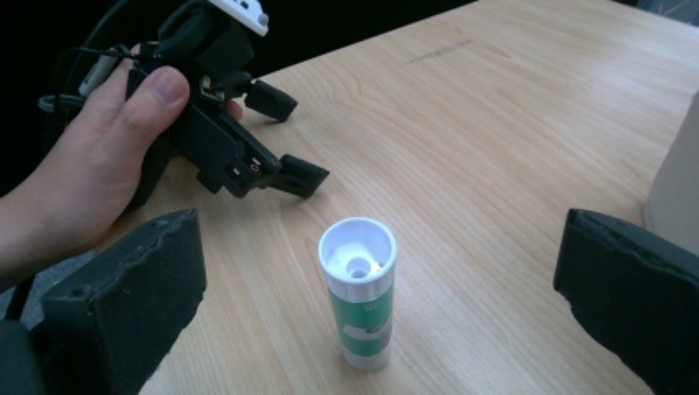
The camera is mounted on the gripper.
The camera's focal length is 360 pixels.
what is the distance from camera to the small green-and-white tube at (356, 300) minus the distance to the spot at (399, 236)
Something like -11.3 centimeters.
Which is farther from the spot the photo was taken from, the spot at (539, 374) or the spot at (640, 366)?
The spot at (539, 374) is more distant.
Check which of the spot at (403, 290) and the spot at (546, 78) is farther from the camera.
It's the spot at (546, 78).
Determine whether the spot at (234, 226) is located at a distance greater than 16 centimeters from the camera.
Yep
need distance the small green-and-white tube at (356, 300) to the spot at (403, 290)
Approximately 9.5 centimeters.
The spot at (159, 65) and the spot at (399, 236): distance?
The distance is about 17.3 centimeters.
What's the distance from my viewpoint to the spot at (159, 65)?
The spot at (159, 65) sits about 19.7 centimeters away.
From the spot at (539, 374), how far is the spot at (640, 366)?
My estimate is 12.4 centimeters.
